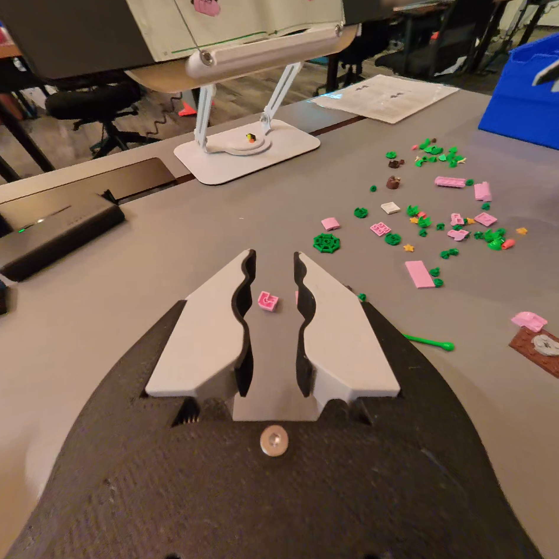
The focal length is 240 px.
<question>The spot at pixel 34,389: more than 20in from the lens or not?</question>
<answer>nope</answer>
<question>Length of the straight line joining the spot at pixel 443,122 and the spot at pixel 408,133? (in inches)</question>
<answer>approx. 3.5in</answer>
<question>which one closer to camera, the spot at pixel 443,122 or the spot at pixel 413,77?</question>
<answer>the spot at pixel 443,122</answer>
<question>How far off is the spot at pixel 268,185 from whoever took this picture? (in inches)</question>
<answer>approx. 13.6in</answer>
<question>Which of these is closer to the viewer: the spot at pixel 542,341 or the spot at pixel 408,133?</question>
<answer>the spot at pixel 542,341</answer>
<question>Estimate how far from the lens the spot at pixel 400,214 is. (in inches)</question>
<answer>approx. 11.6in</answer>
